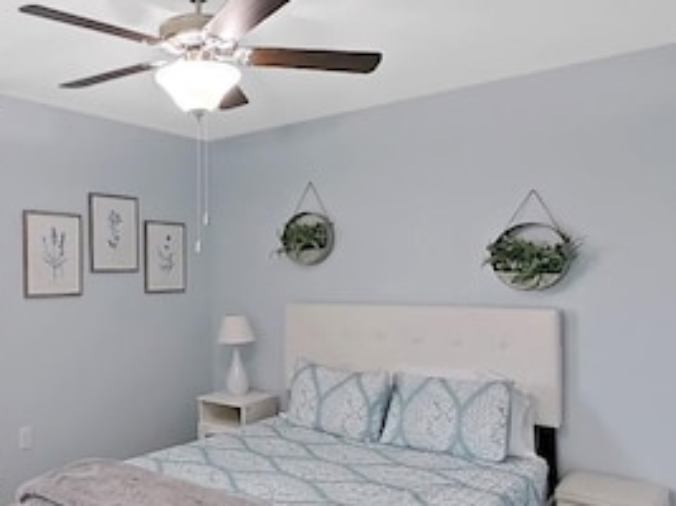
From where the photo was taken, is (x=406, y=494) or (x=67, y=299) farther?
(x=67, y=299)

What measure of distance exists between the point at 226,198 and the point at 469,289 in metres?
1.92

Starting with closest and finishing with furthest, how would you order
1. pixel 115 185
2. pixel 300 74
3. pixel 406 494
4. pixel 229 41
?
pixel 229 41 → pixel 406 494 → pixel 300 74 → pixel 115 185

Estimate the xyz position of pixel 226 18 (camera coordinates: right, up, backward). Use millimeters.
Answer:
(-356, 713, -2093)

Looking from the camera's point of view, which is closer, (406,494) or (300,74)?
(406,494)

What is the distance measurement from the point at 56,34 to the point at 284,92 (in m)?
1.49

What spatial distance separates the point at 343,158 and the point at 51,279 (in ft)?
6.67

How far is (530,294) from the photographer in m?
4.00

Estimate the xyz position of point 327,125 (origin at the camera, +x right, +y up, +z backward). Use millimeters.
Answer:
(-116, 843, -4675)

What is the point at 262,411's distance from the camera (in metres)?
4.63

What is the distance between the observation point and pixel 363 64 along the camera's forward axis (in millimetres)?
2446

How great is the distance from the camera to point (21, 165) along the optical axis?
3.74 m

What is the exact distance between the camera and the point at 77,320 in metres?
4.06

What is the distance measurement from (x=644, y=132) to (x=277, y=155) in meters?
2.19

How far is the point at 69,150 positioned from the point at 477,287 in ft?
8.43

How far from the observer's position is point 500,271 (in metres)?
4.00

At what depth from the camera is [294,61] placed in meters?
2.42

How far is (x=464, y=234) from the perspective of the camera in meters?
4.19

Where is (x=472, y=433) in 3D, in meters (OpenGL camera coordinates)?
(0.62, -0.90, -3.58)

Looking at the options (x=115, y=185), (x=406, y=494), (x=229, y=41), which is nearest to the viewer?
(x=229, y=41)

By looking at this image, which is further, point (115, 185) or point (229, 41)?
point (115, 185)

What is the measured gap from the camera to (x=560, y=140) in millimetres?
3943

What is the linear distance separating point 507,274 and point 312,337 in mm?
1301
